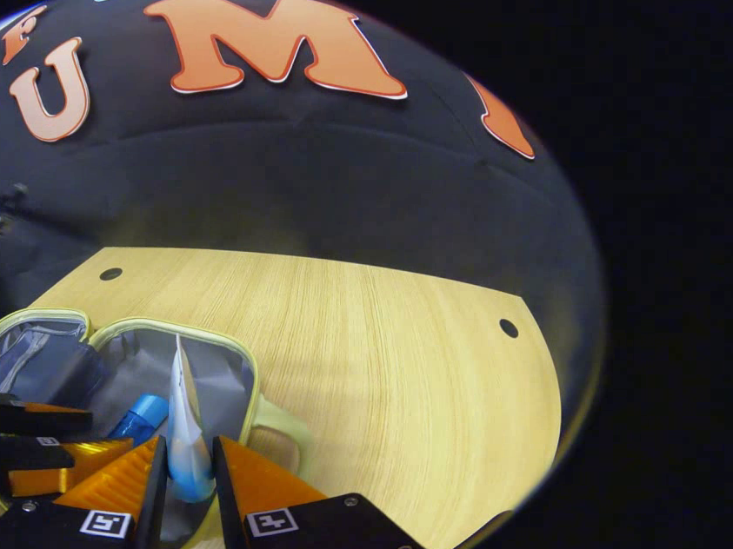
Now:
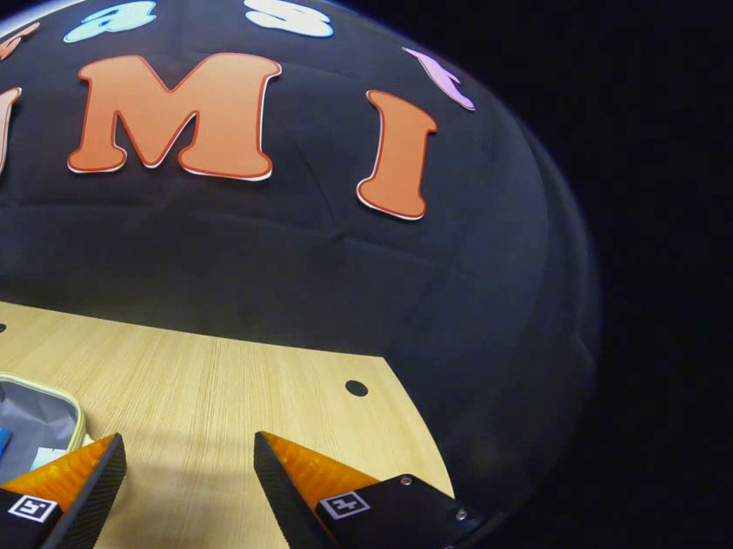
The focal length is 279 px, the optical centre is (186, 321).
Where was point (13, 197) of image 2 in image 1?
[110, 133]
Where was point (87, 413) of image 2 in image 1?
[245, 358]
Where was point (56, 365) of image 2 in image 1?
[195, 305]
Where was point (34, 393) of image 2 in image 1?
[176, 339]
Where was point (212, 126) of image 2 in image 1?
[328, 48]
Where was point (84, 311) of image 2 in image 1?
[215, 245]
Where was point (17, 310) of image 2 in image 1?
[132, 252]
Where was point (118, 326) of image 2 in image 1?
[256, 259]
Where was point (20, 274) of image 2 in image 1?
[133, 212]
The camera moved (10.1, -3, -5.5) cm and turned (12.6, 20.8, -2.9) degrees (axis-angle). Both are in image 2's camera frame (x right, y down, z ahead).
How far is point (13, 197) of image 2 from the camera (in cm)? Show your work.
Same point in image 1: (110, 133)
Lens distortion: too large to triangulate
Estimated depth ≈ 47.3 cm
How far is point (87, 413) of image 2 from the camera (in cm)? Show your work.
Same point in image 1: (245, 358)
Lens distortion: too large to triangulate
Estimated depth ≈ 40.5 cm
